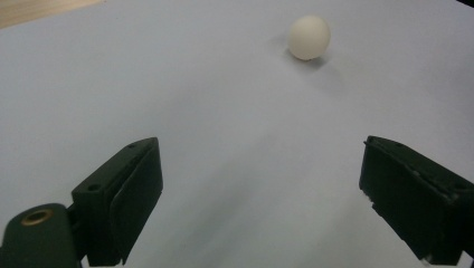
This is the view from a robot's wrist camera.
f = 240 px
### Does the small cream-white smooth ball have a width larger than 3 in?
nope

